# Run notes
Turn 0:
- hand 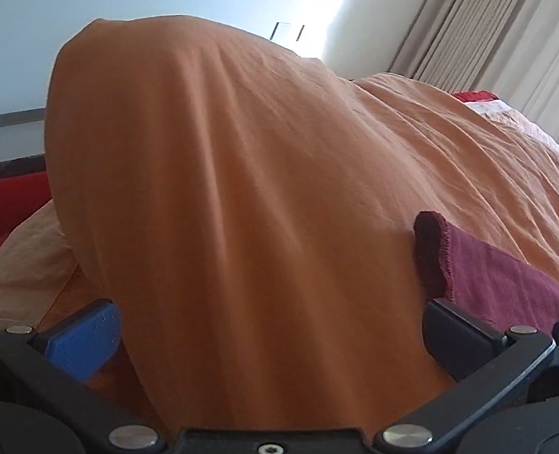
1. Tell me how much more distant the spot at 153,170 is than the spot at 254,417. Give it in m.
0.031 m
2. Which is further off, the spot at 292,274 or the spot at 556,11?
the spot at 556,11
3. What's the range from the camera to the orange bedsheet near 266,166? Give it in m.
0.226 m
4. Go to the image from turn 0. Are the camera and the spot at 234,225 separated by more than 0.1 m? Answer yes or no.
yes
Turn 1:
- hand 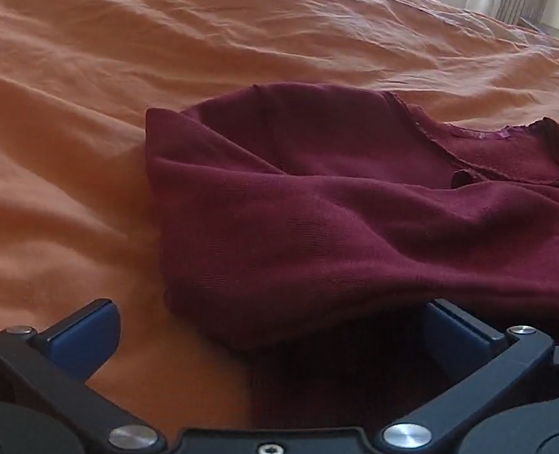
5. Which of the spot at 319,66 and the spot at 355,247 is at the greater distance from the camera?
the spot at 319,66
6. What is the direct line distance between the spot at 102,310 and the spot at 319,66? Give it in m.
0.316 m
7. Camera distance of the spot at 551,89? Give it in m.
0.538 m
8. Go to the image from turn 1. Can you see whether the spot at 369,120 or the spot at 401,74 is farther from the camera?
the spot at 401,74
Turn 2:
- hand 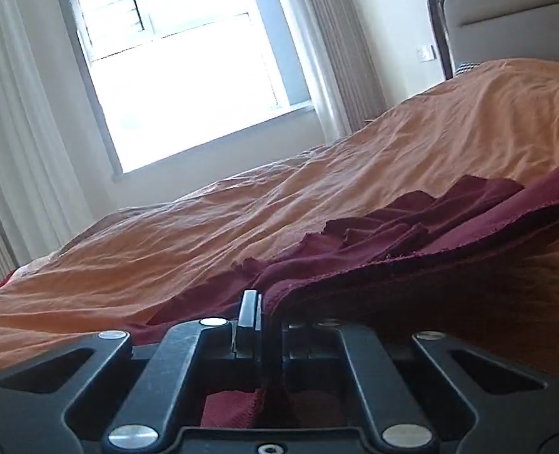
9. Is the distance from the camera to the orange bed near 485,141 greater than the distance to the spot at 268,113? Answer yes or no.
no
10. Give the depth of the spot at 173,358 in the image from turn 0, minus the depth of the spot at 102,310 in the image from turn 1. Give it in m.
0.063 m
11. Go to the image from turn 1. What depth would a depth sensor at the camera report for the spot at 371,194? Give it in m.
0.204 m
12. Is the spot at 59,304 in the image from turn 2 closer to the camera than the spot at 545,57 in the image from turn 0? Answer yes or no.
yes
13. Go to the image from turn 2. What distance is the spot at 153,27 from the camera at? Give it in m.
3.520 m
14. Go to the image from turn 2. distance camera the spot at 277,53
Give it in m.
3.667 m
